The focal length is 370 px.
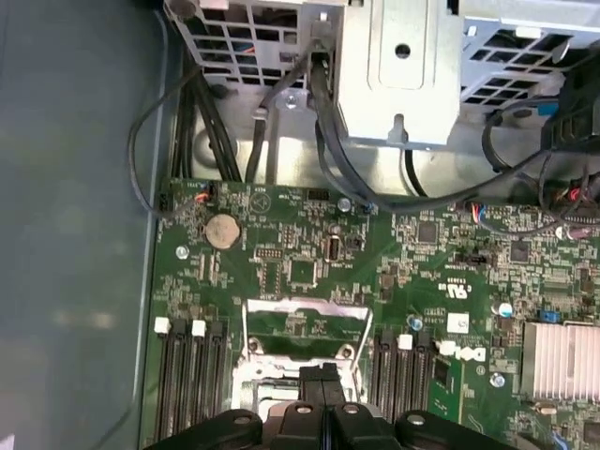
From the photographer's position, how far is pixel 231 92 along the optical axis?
0.242 m

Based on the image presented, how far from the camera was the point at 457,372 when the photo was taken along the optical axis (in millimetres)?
194

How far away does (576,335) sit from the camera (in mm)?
217

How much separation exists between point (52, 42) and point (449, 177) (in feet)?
0.712

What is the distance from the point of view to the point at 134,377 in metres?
0.209

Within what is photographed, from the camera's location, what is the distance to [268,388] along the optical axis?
212 millimetres

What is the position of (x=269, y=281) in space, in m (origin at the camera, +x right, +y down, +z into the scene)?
(-0.017, 0.031, 0.222)

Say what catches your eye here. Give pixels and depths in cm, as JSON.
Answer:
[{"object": "cpu cover", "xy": [304, 305], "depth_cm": 22.2}]

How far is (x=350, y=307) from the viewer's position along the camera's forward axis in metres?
0.223

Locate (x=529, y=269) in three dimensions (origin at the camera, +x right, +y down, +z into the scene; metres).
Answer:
(0.142, 0.025, 0.226)

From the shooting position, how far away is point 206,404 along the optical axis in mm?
216

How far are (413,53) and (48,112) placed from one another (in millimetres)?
132

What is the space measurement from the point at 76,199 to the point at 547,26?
0.200 m

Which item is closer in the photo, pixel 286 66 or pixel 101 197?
pixel 101 197

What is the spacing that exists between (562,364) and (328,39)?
220 millimetres

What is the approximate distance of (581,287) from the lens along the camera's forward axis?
22.5cm

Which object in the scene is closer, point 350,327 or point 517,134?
point 350,327

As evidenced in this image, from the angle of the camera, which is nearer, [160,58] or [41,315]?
[41,315]
